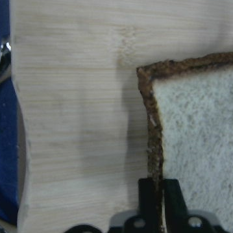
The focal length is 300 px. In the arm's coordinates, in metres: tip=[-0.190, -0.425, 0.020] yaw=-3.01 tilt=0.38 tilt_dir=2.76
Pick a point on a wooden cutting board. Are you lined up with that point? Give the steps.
Wooden cutting board: pixel (123, 12)
Going straight down, the gripper lands at: (151, 186)
Error right in the picture ≈ -0.015 m
Error up in the picture ≈ 0.096 m
Picture right, in the arm's axes = (cos(yaw), sin(yaw)) = (cos(-3.01), sin(-3.01)) = (-0.991, -0.131)
Picture up, in the arm's axes = (-sin(yaw), cos(yaw)) = (0.131, -0.991)
Move = error right * picture right + error up * picture up = -0.015 * (-0.991, -0.131) + 0.096 * (0.131, -0.991) = (0.027, -0.093) m
Target = tip + move = (-0.190, -0.425) + (0.027, -0.093) = (-0.163, -0.518) m
Length of the move = sqrt(0.027^2 + (-0.093)^2) = 0.097 m
Lined up (within 0.02 m)? 0.097 >= 0.02, so no
